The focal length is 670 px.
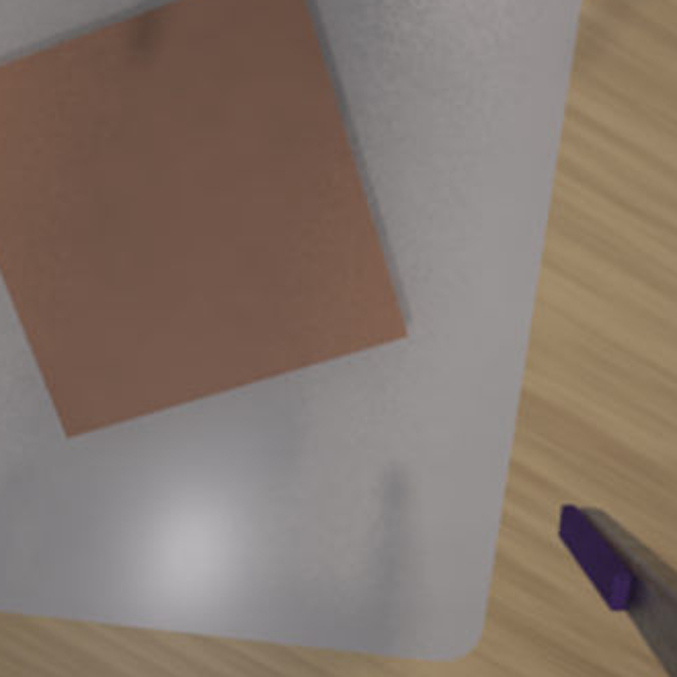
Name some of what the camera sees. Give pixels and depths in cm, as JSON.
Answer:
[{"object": "tile", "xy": [175, 204], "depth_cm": 18.5}]

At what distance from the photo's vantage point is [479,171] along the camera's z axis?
191 millimetres

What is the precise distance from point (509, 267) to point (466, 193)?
2.5cm

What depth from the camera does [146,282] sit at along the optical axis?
0.190 m

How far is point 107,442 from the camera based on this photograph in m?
0.210

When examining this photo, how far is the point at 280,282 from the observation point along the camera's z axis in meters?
0.191

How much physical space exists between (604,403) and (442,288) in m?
0.061

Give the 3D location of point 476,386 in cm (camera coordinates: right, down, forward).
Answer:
(4.1, 1.4, 20.7)

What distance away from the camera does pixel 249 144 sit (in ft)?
0.594

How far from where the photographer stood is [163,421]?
20.8cm

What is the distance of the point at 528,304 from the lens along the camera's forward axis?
0.201m

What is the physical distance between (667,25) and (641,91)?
0.059 ft

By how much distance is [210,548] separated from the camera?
0.220 metres

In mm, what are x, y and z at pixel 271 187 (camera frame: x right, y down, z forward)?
(-19, -42, 184)

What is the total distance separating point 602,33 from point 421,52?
4.9cm
